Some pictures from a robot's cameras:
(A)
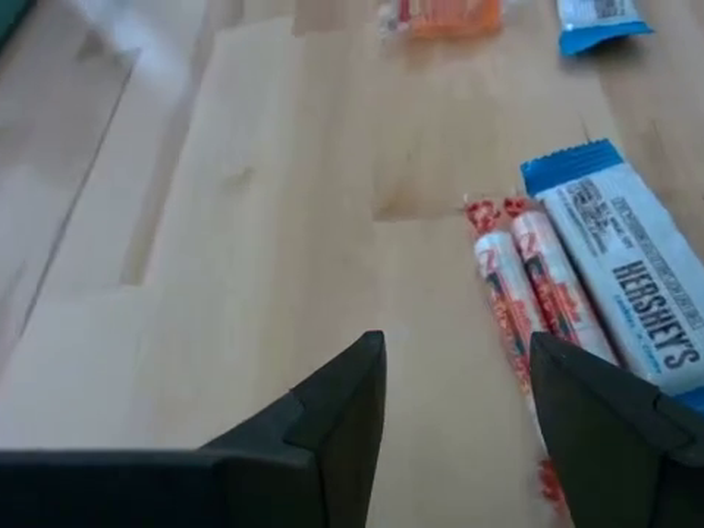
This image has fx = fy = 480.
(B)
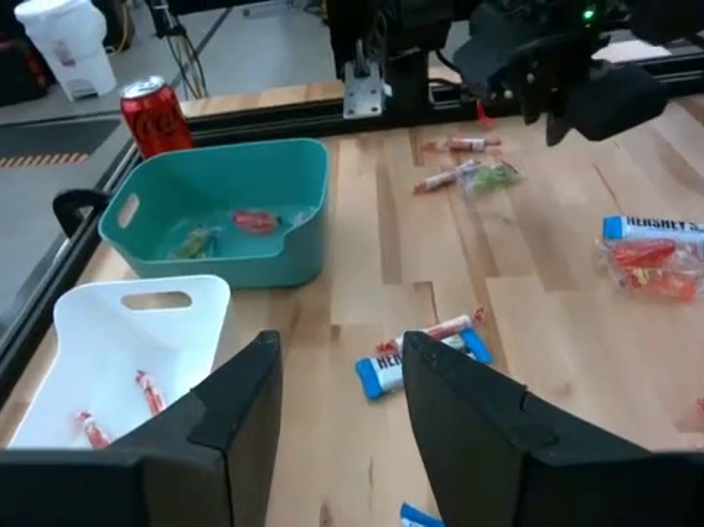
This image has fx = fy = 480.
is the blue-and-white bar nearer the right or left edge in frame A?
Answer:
Right
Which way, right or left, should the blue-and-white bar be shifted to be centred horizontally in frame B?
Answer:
Left
